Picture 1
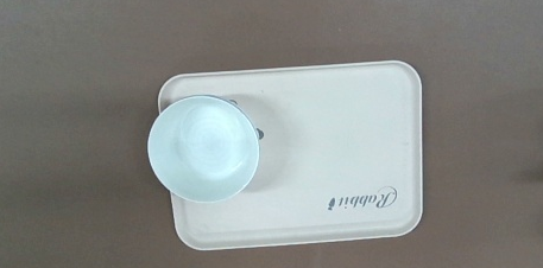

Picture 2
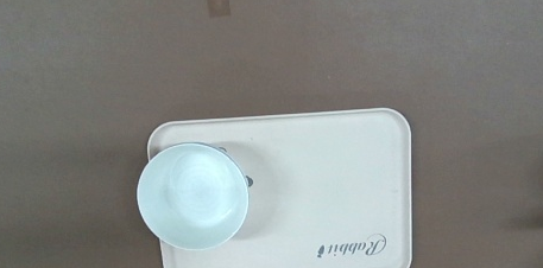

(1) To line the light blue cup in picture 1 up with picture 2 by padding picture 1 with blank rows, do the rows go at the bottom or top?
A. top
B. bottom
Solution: A
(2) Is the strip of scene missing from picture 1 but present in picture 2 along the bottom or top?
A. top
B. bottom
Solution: A
